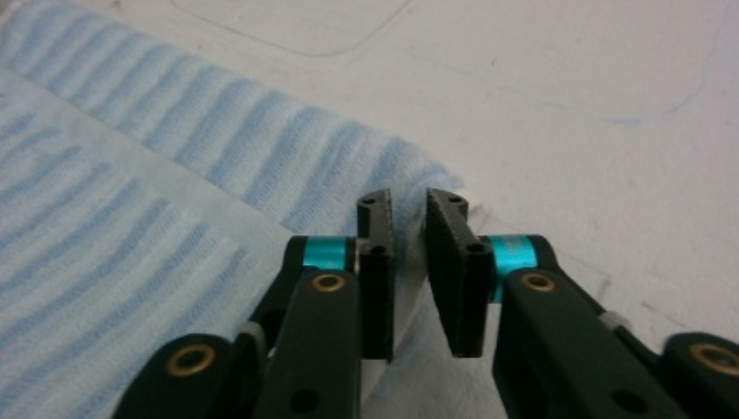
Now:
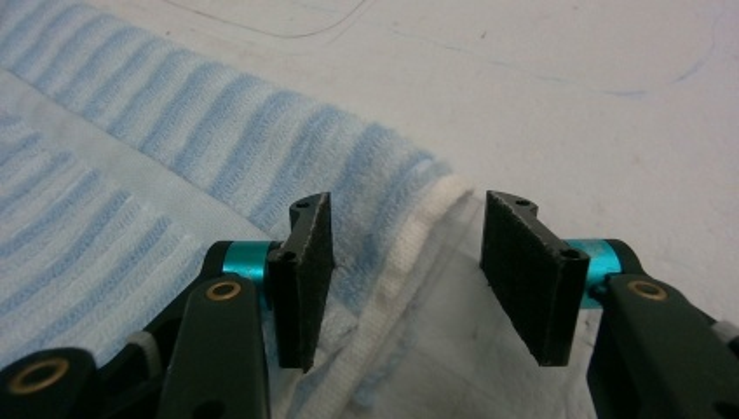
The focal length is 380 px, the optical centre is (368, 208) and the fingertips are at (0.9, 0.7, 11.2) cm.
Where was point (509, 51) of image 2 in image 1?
[517, 78]
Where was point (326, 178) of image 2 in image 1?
[354, 185]
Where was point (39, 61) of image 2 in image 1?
[72, 82]
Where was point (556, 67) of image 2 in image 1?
[559, 94]
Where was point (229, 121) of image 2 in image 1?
[261, 135]
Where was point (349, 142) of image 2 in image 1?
[375, 153]
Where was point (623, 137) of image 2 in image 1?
[618, 161]
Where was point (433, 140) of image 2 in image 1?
[445, 156]
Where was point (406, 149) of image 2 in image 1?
[425, 161]
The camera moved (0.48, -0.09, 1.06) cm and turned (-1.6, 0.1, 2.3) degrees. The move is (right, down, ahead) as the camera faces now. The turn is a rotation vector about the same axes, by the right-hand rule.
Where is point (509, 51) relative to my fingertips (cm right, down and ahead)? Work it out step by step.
Same point in image 1: (517, 78)
Lens distortion: small
Without the rotation = (517, 78) rotated by (1.6, -0.1, -2.3) degrees = (512, 60)
Disparity in y = 60 - 51 = 9 px, too small to triangulate
Estimated depth ~ 14.8 cm
Right of the camera = (x - centre x) * depth / focal length = (509 - 368) * 14.8 / 380 = 5.5 cm
Down from the camera = (y - centre y) * depth / focal length = (51 - 208) * 14.8 / 380 = -6.1 cm
Offset = (right, down, depth) - fingertips = (5.5, -6.1, 14.8) - (0.9, 0.7, 11.2) = (4.6, -6.8, 3.6) cm
Is that point where the fingertips would close? no
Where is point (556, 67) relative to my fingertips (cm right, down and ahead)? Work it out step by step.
Same point in image 1: (559, 94)
Lens distortion: small
Without the rotation = (559, 94) rotated by (1.6, -0.1, -2.3) degrees = (555, 75)
Disparity in y = 75 - 67 = 8 px, too small to triangulate
Estimated depth ~ 14.1 cm
Right of the camera = (x - centre x) * depth / focal length = (556 - 368) * 14.1 / 380 = 7.0 cm
Down from the camera = (y - centre y) * depth / focal length = (67 - 208) * 14.1 / 380 = -5.2 cm
Offset = (right, down, depth) - fingertips = (7.0, -5.2, 14.1) - (0.9, 0.7, 11.2) = (6.1, -5.9, 2.9) cm
Is that point where the fingertips would close? no
